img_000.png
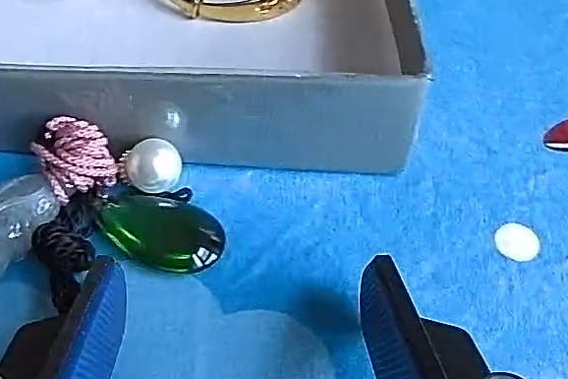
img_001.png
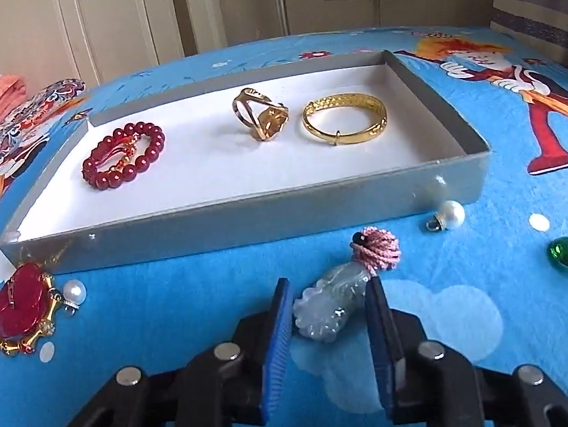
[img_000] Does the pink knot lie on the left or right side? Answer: Left.
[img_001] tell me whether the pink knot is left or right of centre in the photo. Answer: Right.
